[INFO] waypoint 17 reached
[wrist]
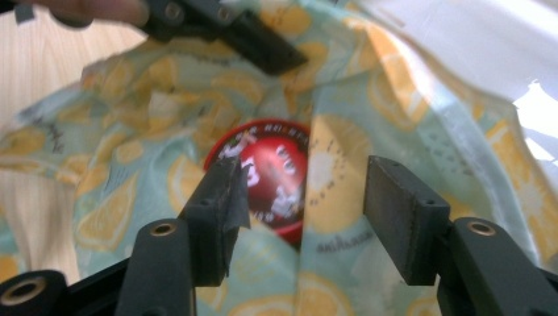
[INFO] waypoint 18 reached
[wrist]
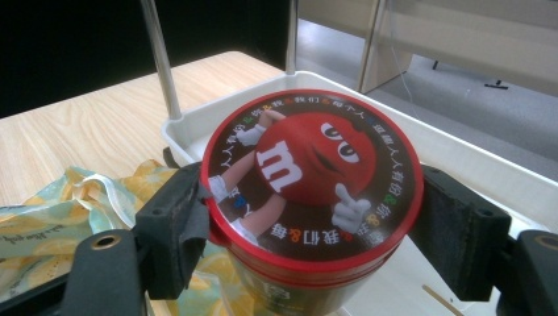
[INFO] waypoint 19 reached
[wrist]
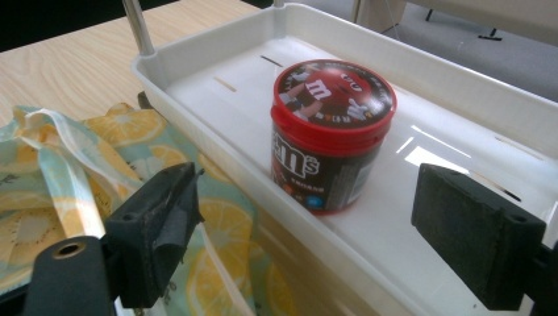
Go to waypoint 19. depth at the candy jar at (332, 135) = 5.2 inches
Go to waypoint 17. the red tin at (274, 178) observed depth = 5.3 inches
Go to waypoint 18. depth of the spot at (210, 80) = 20.3 inches
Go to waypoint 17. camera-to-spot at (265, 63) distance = 5.7 inches
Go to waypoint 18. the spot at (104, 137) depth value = 15.3 inches
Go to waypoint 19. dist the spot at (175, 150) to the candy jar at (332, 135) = 4.1 inches
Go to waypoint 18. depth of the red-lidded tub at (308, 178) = 3.2 inches
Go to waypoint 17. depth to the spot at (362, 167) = 4.0 inches
